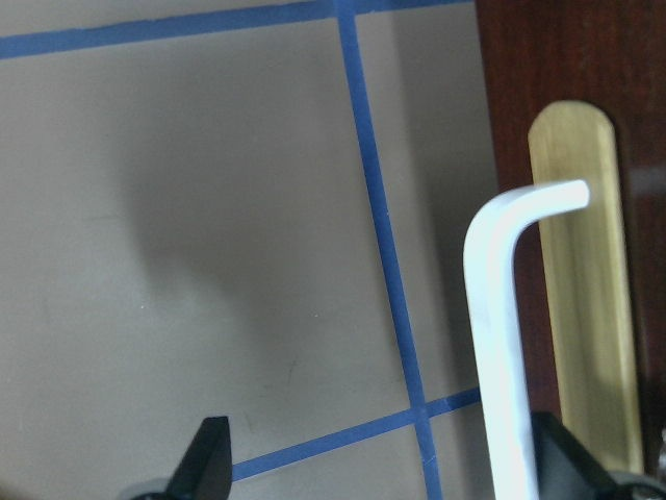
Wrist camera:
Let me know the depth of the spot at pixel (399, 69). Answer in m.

Depth: 0.271 m.

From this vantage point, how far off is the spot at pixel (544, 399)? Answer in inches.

Its depth is about 6.6 in.

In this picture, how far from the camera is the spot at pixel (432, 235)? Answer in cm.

Looks like 28.7 cm.

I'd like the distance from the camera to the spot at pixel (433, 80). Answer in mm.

I'd estimate 277 mm.

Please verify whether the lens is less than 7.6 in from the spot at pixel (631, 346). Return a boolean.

true

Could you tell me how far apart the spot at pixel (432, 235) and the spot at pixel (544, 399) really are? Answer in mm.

That's roughly 135 mm.

